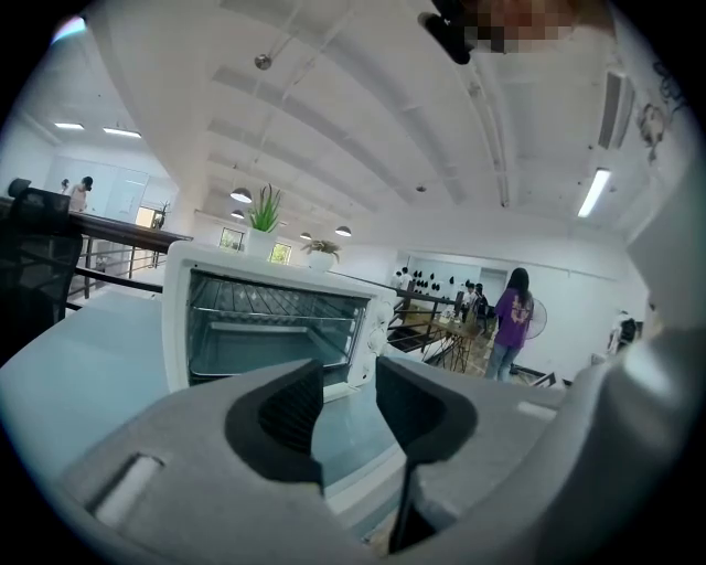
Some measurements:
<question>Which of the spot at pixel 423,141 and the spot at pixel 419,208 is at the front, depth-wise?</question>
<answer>the spot at pixel 423,141</answer>
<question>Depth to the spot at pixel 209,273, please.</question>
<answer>0.6 ft</answer>
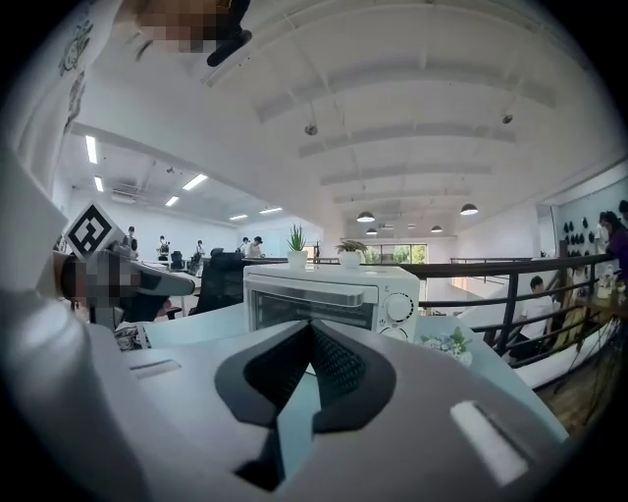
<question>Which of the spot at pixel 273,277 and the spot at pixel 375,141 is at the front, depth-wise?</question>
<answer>the spot at pixel 273,277</answer>
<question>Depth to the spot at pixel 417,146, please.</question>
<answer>8.8 ft</answer>
